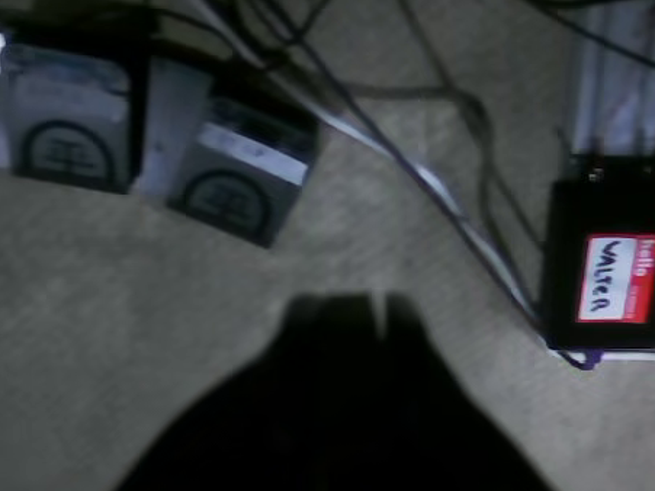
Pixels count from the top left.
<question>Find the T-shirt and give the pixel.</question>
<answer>No T-shirt visible</answer>
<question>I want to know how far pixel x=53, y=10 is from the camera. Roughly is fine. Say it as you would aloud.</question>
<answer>Twenty-three inches</answer>
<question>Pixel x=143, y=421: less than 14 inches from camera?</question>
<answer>No</answer>
